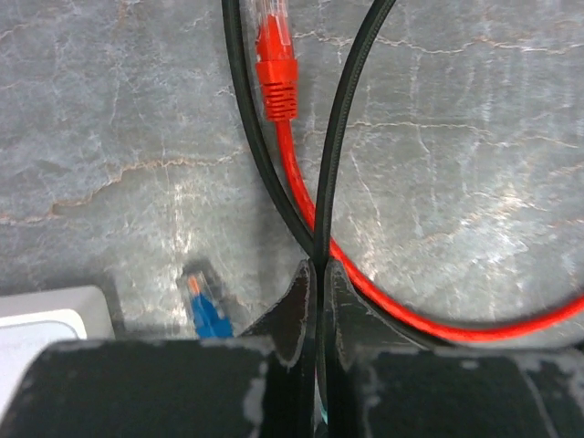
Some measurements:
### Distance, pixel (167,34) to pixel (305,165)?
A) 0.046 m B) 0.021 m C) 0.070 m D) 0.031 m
C

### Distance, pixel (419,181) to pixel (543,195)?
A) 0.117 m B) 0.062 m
B

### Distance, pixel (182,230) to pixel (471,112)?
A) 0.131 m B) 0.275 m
A

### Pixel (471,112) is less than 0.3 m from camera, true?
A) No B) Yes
B

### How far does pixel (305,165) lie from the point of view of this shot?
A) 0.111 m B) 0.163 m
B

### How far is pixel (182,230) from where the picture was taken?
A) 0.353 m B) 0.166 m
B

